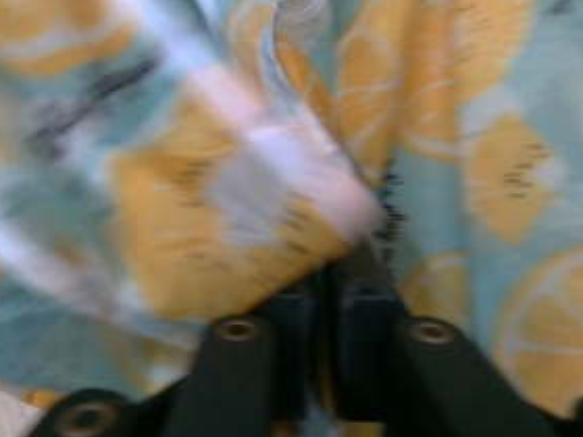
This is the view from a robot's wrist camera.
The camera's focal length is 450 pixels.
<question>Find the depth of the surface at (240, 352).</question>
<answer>6.4 centimetres.</answer>
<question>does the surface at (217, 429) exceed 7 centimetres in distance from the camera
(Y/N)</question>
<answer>N.</answer>
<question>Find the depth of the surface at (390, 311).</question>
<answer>7.5 centimetres.</answer>
